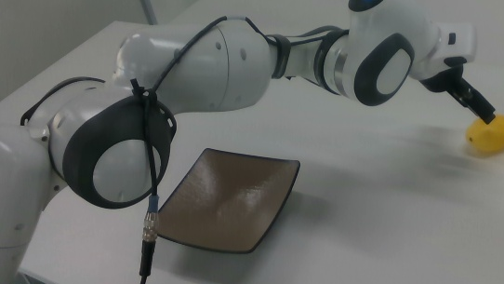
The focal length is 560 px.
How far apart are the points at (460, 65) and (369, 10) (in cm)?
22.3
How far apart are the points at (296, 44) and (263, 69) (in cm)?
18.2
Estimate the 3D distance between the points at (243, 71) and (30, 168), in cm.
24.6
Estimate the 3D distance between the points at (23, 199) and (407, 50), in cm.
52.2
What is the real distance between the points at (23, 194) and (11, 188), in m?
0.014
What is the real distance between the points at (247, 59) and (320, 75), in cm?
22.2
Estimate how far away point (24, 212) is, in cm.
57.5
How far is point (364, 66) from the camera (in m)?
0.792
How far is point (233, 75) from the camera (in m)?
0.654
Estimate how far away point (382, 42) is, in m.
0.800
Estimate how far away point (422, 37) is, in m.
0.842
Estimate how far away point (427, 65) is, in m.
0.869
